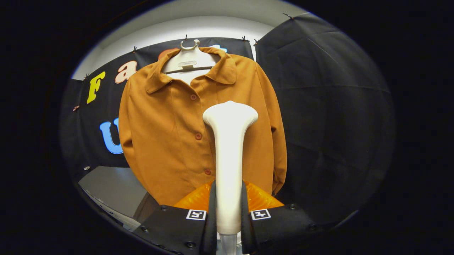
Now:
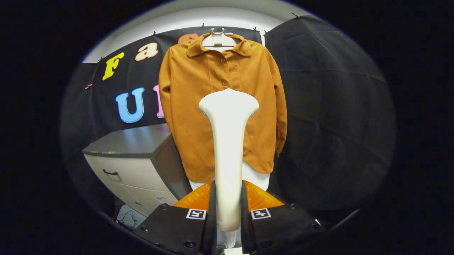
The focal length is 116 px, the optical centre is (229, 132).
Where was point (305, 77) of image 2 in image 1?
[305, 96]
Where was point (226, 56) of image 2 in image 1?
[197, 89]
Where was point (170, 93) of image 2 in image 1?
[133, 148]
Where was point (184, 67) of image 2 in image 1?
[143, 111]
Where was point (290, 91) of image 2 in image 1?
[288, 115]
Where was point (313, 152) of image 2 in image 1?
[315, 182]
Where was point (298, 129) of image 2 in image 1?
[298, 158]
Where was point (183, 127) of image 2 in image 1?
[157, 190]
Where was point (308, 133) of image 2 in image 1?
[310, 162]
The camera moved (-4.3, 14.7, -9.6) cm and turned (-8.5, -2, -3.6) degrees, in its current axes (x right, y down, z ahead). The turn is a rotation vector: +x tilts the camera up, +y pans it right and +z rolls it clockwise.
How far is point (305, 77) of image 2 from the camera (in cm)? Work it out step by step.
In image 1: (305, 96)
Lens distortion: too large to triangulate
Estimated depth ≈ 56.7 cm
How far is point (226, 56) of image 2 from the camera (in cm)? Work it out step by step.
In image 1: (197, 89)
Lens distortion: too large to triangulate
Estimated depth ≈ 31.6 cm
